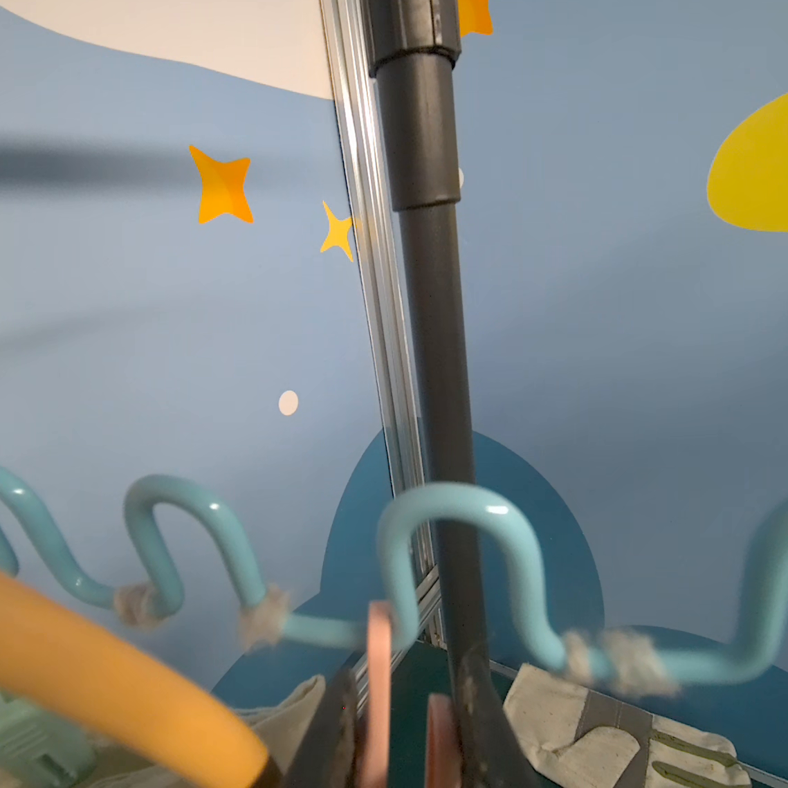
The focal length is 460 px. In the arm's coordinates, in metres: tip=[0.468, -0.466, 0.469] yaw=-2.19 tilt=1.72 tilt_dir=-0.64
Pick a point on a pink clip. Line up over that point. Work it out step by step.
Pink clip: pixel (380, 648)
Where the gripper would land: (403, 672)
Gap right in the image ≈ -0.004 m
Gap up in the image ≈ -0.005 m (measured in the arm's xy plane; from this camera angle, the point appears above the landing spot)
Image right, in the arm's axes = (cos(yaw), sin(yaw)) = (cos(-2.19), sin(-2.19)) = (-0.580, -0.814)
Image up, in the arm's axes = (-sin(yaw), cos(yaw)) = (0.814, -0.580)
Move = gap right * image right + gap up * image up = -0.004 * (-0.580, -0.814) + (-0.005) * (0.814, -0.580) = (-0.002, 0.006) m
Target = tip + move = (0.468, -0.466) + (-0.002, 0.006) = (0.466, -0.460) m
Distance to move = sqrt((-0.002)^2 + 0.006^2) = 0.006 m
Lined up to begin with (within 0.02 m)? 0.006 < 0.02, so yes
